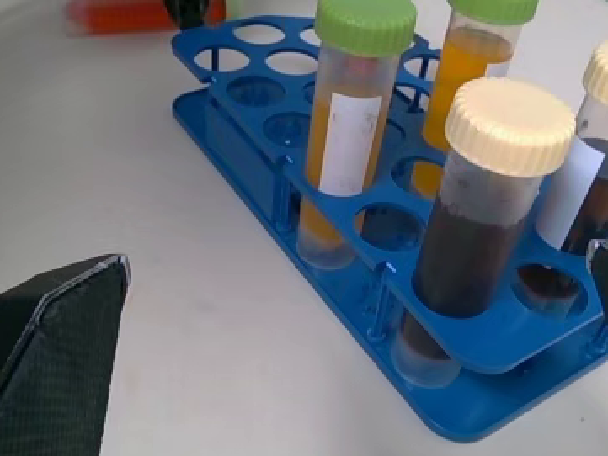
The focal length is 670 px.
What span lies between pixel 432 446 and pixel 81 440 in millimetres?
177

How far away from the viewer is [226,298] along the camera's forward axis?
0.901ft

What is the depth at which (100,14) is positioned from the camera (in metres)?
0.409

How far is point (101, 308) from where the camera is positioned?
0.289 feet

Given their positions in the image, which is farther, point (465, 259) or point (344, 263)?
point (344, 263)

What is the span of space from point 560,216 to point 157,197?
0.589 ft

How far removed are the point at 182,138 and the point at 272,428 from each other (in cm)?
17.6

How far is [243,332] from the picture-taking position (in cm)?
26.2

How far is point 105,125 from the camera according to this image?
0.354 m

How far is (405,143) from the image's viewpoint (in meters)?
0.291

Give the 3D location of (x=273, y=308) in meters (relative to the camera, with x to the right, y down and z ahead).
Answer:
(-0.012, 0.033, 0.273)

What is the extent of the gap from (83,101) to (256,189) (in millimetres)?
130

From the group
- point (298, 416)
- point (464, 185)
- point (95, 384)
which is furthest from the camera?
point (298, 416)

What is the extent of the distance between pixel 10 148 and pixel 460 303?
239 mm

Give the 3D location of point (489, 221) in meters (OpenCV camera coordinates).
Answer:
(0.054, -0.002, 0.194)

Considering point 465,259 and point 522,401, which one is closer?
point 465,259

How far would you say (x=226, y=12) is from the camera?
42.5cm

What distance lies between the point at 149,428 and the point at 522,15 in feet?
0.664

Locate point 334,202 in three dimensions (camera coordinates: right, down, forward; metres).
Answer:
(0.012, -0.010, 0.259)

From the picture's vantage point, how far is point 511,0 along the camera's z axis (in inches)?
9.59

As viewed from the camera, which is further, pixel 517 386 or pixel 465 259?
pixel 517 386

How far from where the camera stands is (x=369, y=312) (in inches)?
10.58

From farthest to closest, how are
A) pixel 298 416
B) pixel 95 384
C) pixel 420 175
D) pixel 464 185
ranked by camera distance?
1. pixel 420 175
2. pixel 298 416
3. pixel 464 185
4. pixel 95 384
